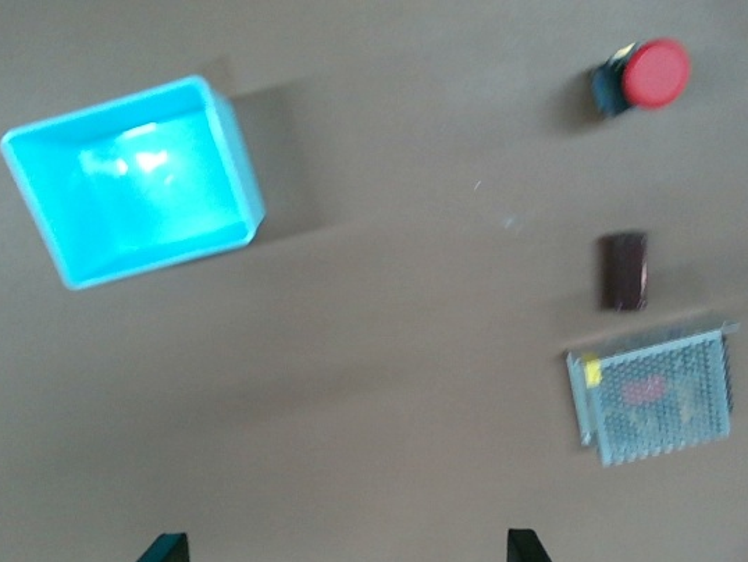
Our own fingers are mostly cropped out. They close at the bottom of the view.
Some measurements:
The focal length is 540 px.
Need to align with the red button located at (x=655, y=73): what's my horizontal and vertical correction (centimetres)?

17.7 centimeters to the right / 21.2 centimeters up

Is the cyan box located at (x=131, y=182) left or right of the robot hand?

left

Along the tool's pointing axis, how far past the tip is the red button located at (x=655, y=73) (centimetres)?

18.5 centimeters

